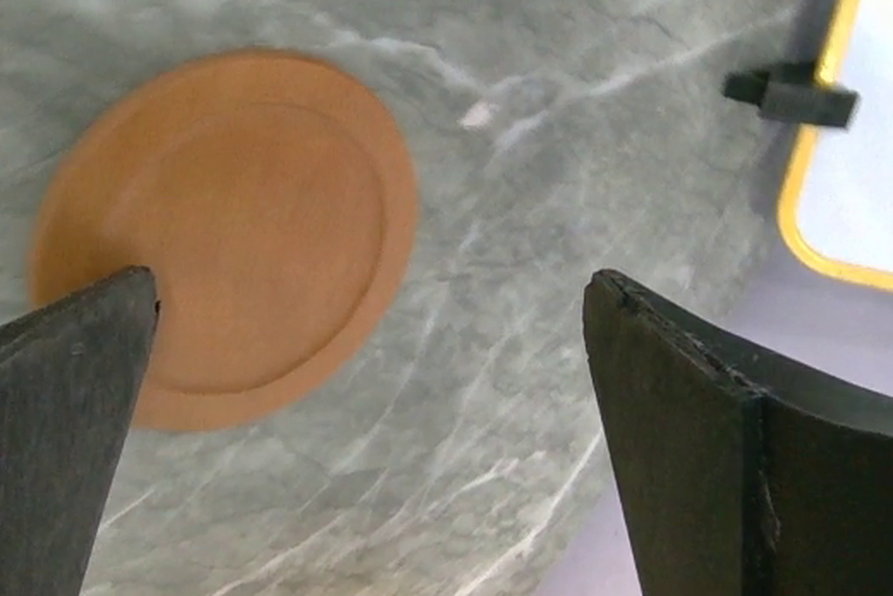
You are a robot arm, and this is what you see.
<question>Check whether the smooth orange-brown coaster at [237, 182] sits less than 7cm away from the jaw tips.</question>
<answer>Yes.</answer>
